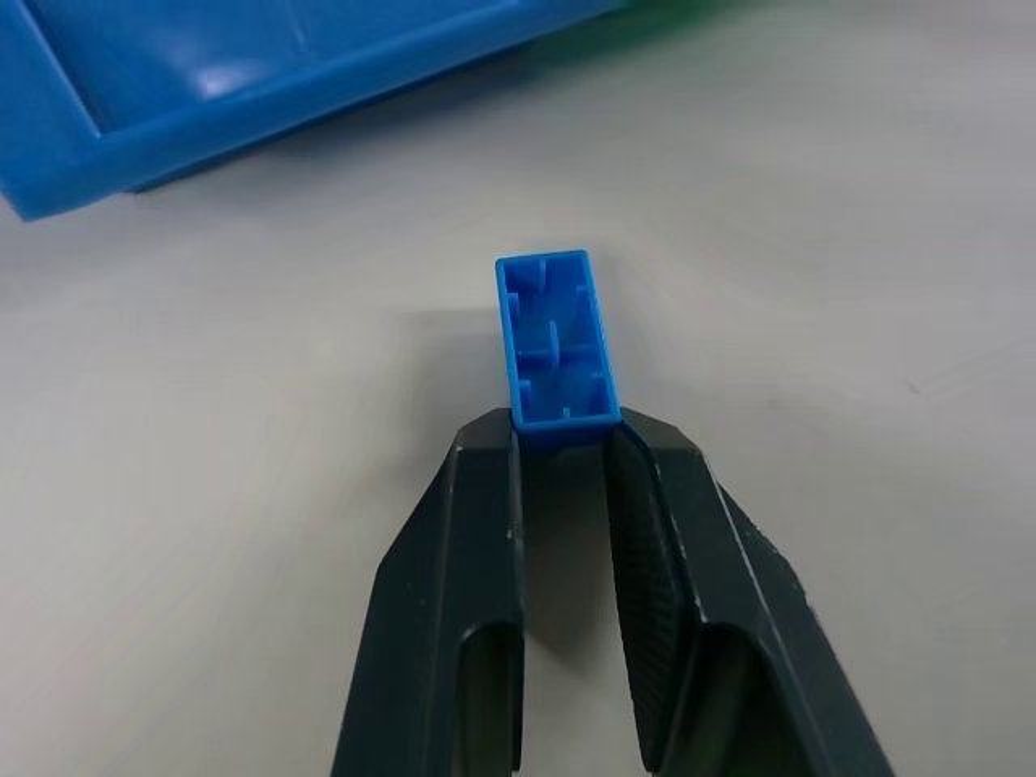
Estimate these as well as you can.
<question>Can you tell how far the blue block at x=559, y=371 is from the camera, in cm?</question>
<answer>9.8 cm</answer>
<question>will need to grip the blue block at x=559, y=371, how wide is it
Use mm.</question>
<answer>15 mm</answer>
